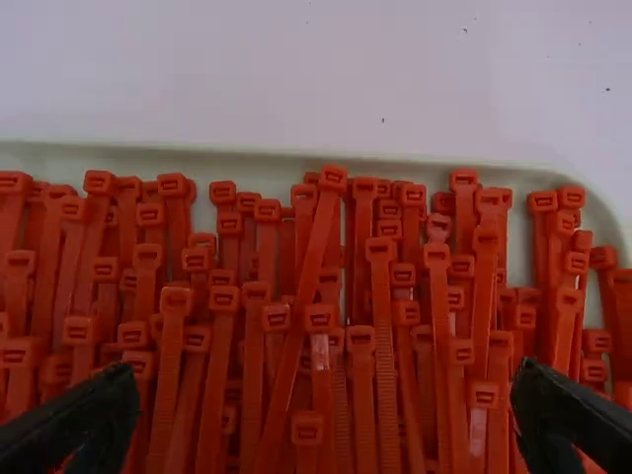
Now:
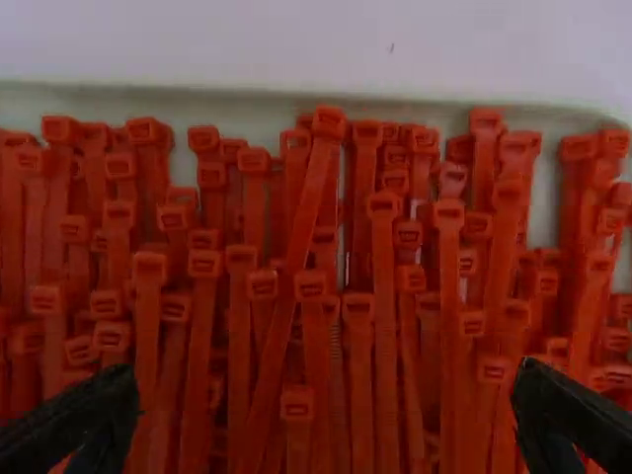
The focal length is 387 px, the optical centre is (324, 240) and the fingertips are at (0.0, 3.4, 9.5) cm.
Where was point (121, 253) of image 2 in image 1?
[148, 290]
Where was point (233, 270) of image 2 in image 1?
[249, 305]
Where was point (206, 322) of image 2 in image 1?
[224, 352]
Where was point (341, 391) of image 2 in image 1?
[346, 418]
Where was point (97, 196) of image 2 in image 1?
[128, 240]
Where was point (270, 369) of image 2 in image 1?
[281, 396]
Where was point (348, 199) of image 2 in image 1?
[348, 246]
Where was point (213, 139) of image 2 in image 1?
[232, 193]
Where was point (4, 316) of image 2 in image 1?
[38, 345]
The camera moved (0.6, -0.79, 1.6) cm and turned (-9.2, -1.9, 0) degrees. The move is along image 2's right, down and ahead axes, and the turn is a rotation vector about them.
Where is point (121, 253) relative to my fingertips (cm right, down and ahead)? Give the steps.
In image 1: (148, 290)
Lens distortion: small
With the camera's turn undone = (148, 290) rotated by (9.2, 1.9, 0) degrees = (165, 227)
Parallax in x = 165 - 121 = 44 px
Pixels from centre = 165 - 324 = -159 px
Depth = (focal length * move right - pixels from centre * move ahead) / parallax = (387 * 0.6 - (-159) * 1.6) / 44 = (232.2 - (-254.4)) / 44 = 486.6 / 44 = 11.1 cm
Right of the camera = (x - centre x) * depth / focal length = (121 - 324) * 11.1 / 387 = -5.8 cm
Down from the camera = (y - centre y) * depth / focal length = (253 - 240) * 11.1 / 387 = 0.4 cm
From the fingertips = (right, down, depth) - fingertips = (-5.8, 0.4, 11.1) - (0.0, 3.4, 9.5) = (-5.8, -3.0, 1.6) cm
Would the fingertips close on that exact spot? no
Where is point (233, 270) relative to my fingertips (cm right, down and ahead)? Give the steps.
In image 1: (249, 305)
Lens distortion: small
With the camera's turn undone = (249, 305) rotated by (9.2, 1.9, 0) degrees = (263, 242)
Parallax in x = 263 - 233 = 30 px
Pixels from centre = 263 - 324 = -61 px
Depth = (focal length * move right - pixels from centre * move ahead) / parallax = (387 * 0.6 - (-61) * 1.6) / 30 = (232.2 - (-97.6)) / 30 = 329.8 / 30 = 11.0 cm
Right of the camera = (x - centre x) * depth / focal length = (233 - 324) * 11.0 / 387 = -2.6 cm
Down from the camera = (y - centre y) * depth / focal length = (270 - 240) * 11.0 / 387 = 0.9 cm
From the fingertips = (right, down, depth) - fingertips = (-2.6, 0.9, 11.0) - (0.0, 3.4, 9.5) = (-2.6, -2.5, 1.5) cm
Would the fingertips close on that exact spot? no
